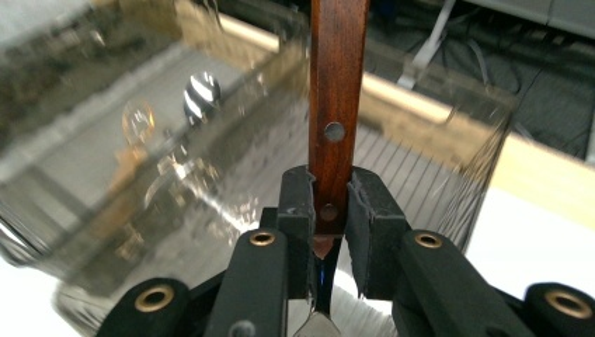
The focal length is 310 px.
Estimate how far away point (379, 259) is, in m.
0.07
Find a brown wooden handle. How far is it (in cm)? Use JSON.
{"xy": [340, 16], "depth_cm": 7.2}
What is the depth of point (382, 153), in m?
0.28
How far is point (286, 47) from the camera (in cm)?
25.4
